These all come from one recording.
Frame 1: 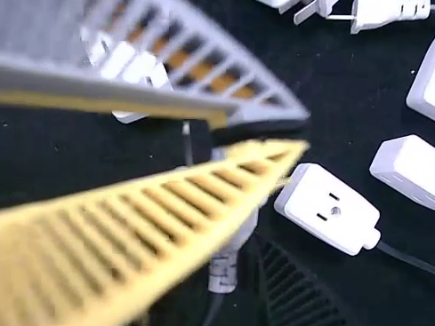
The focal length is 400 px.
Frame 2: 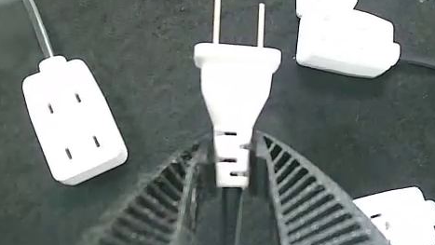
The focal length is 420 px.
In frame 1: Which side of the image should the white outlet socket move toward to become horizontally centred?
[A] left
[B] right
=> A
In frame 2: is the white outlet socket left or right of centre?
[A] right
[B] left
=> B
